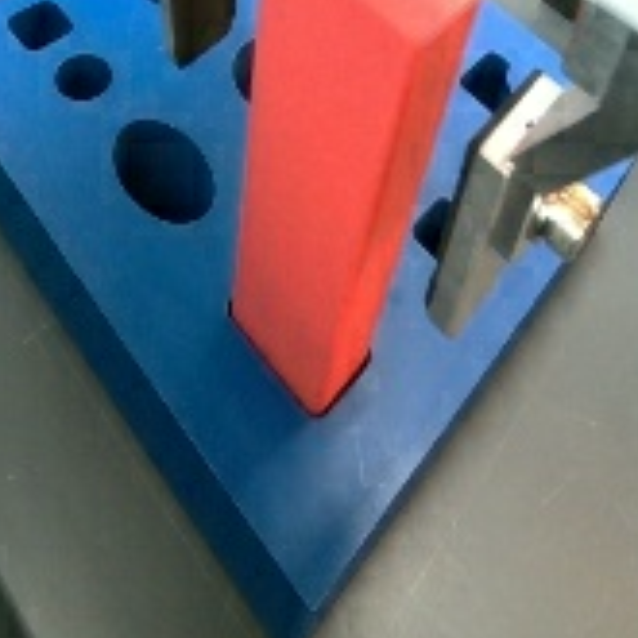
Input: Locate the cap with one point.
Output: No cap visible.
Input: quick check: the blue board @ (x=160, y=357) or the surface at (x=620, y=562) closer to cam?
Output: The blue board @ (x=160, y=357).
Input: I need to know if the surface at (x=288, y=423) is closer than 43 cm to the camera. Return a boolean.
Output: True
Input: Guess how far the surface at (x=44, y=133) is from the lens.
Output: 21.9 cm.
